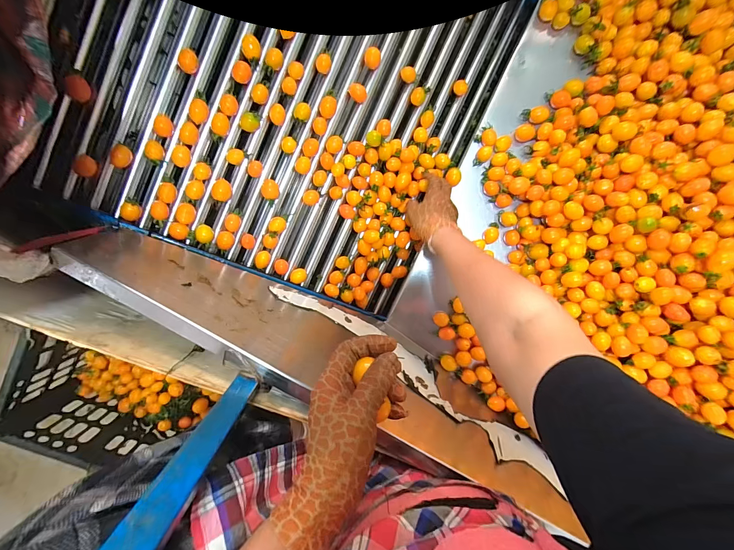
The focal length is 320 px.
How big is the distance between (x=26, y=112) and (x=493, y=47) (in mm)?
661

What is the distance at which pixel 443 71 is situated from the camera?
0.545 meters

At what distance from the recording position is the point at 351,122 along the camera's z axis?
0.525 meters

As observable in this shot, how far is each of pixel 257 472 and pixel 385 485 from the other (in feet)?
0.475

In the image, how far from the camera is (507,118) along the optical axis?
1.739ft

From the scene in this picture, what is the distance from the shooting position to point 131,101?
422 mm

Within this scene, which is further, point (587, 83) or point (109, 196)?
point (587, 83)

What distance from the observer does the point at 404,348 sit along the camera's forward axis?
0.539 meters

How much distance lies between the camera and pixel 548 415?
0.664 feet

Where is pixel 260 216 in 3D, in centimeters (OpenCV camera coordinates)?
(-17.3, -9.6, 51.5)

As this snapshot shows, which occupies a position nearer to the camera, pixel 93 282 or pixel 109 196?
pixel 93 282

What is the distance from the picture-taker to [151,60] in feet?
1.384

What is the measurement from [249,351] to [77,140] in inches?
14.18

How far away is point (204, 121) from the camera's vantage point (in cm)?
44.7

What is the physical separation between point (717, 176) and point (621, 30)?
0.854 ft

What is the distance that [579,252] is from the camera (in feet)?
1.574

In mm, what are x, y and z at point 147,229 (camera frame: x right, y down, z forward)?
(-321, -67, 464)

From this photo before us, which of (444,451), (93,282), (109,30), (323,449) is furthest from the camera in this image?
(444,451)

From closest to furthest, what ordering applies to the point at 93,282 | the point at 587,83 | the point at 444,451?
the point at 93,282 < the point at 587,83 < the point at 444,451

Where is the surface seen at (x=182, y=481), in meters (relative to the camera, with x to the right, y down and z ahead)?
(-0.125, 0.140, 0.215)

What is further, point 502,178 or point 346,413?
point 502,178

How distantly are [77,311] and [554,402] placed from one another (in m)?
0.530

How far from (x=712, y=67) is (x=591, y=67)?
0.147 metres
